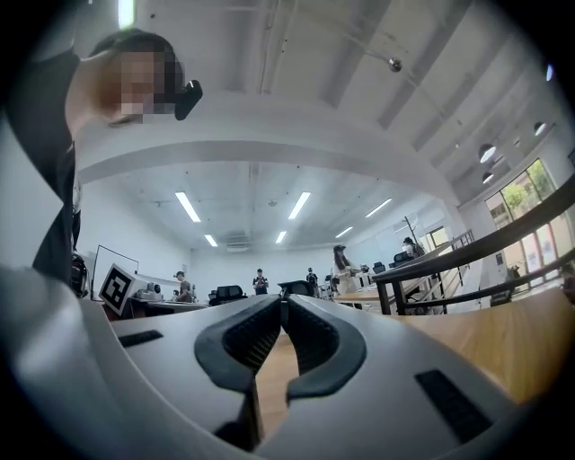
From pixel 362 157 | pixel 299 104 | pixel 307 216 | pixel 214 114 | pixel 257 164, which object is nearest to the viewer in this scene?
pixel 214 114

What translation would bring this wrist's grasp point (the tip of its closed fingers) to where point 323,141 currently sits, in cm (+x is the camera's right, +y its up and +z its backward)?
(41.2, 97.0, -116.5)

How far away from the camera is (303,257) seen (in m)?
6.34

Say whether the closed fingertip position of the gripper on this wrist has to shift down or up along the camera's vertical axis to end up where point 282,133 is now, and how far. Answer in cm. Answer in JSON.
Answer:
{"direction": "up", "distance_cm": 96.2}

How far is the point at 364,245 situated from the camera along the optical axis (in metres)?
5.76

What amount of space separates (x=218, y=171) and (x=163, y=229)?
3.19 meters

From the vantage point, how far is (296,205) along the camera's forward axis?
3.33m

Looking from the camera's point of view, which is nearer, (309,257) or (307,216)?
(307,216)

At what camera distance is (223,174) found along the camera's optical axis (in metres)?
2.84

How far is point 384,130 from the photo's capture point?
233.9 centimetres

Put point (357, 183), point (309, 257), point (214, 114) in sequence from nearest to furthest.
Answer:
point (214, 114) → point (357, 183) → point (309, 257)

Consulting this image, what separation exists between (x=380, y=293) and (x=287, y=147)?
1.44m

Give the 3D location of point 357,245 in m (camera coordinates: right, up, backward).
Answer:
(3.449, -0.875, -6.079)

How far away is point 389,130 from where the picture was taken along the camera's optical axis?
234.3cm

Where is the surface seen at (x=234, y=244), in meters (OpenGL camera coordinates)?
(-2.248, -0.761, -5.760)

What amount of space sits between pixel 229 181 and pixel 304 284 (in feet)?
9.78

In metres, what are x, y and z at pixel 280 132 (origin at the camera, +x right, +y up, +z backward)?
(-0.048, 0.921, -1.153)

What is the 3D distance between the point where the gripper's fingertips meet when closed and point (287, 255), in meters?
6.23

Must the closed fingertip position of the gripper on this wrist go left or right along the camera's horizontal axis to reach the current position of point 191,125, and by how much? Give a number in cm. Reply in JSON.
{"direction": "left", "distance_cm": 88.9}

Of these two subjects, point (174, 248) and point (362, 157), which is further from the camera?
point (174, 248)

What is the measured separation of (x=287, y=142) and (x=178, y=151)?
971 mm

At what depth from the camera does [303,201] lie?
3.23 meters

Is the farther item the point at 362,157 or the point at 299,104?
the point at 299,104

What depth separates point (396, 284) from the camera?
714 millimetres

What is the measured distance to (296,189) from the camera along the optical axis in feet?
12.97

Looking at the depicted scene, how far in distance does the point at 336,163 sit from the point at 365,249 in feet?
18.23

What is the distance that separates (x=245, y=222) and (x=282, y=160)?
12.804ft
